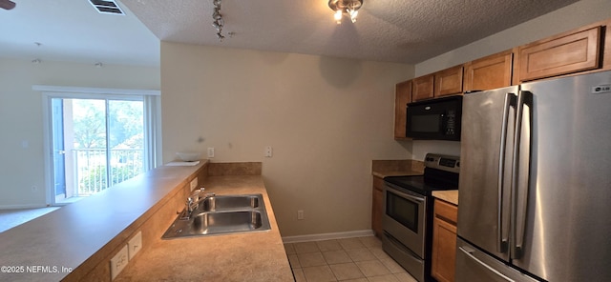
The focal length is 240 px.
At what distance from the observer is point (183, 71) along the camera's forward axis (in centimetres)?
258

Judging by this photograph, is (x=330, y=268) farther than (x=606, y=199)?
Yes

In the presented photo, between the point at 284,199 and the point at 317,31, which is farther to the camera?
the point at 284,199

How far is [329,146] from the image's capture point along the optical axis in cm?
300

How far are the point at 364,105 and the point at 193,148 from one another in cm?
210

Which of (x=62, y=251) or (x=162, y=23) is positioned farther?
(x=162, y=23)

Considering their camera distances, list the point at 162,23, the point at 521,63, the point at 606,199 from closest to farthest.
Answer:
the point at 606,199
the point at 521,63
the point at 162,23

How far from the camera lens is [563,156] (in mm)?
1159

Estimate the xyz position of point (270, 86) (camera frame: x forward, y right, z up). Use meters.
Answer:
(2.79, -0.41, 0.64)

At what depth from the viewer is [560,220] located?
3.84ft

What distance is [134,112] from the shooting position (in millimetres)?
4312

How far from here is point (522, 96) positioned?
1.29 m

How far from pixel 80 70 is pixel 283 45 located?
376cm

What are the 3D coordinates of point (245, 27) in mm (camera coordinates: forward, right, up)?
(2129, -530, 1013)

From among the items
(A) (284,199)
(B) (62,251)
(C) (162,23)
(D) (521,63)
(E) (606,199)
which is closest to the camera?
(B) (62,251)

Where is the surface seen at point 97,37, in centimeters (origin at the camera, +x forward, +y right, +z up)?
(286, -247, 123)

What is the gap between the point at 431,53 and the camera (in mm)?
2762

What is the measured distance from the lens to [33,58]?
149 inches

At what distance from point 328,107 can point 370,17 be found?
1216 mm

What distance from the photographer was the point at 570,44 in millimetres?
1400

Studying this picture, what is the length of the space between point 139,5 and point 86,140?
3.76 m

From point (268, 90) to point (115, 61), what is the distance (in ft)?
9.71

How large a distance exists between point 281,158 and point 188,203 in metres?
1.40
